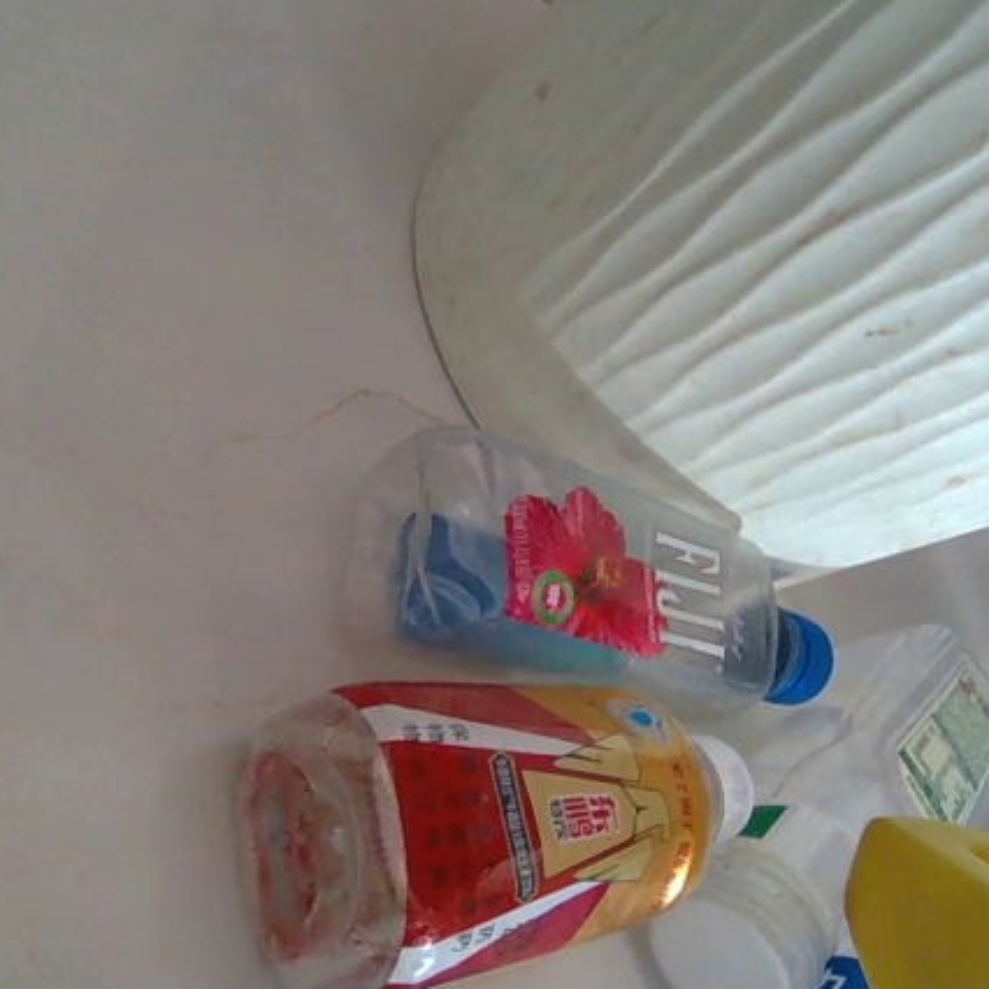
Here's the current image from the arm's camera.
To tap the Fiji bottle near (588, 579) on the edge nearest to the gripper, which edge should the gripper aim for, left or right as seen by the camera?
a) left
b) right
a)
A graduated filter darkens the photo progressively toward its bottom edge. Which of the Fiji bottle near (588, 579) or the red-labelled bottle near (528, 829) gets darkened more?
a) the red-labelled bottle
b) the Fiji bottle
a)
